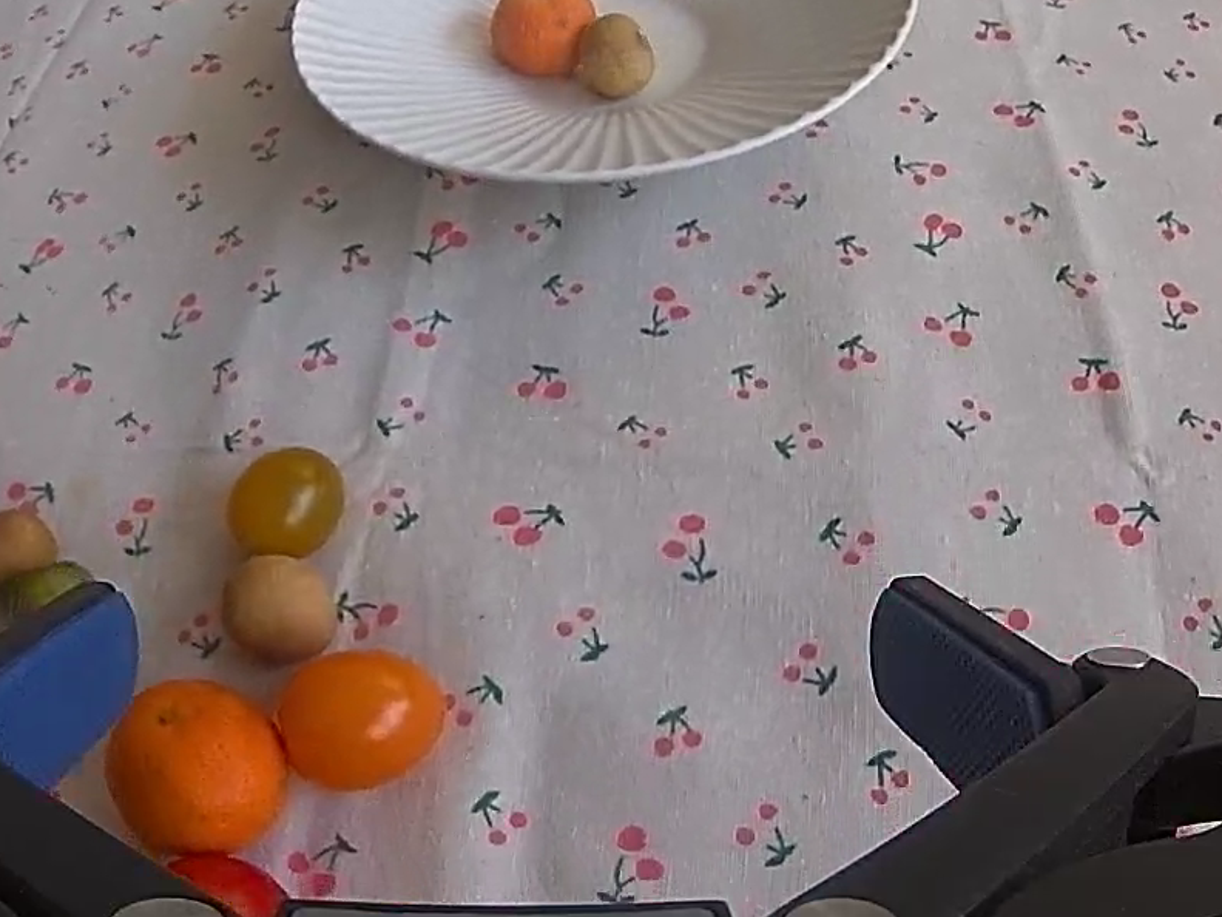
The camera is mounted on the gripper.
Give the horizontal direction the yellow tomato near (283,499) has to move in to be centred in the image.
Right.
As the camera sees it, how much left or right, up or down, and forward or back does the tangerine near (542,22) need to travel to get to the small brown fruit near (613,56)? No need to be exact.
2 centimeters right, 1 centimeter down, 1 centimeter back.
Is the yellow tomato near (283,499) too broad to fit between fingers with a 2 centimeters opening?
Yep.
In the frame, which way do you look from the tangerine to find the yellow tomato near (283,499): down or up?
Down.
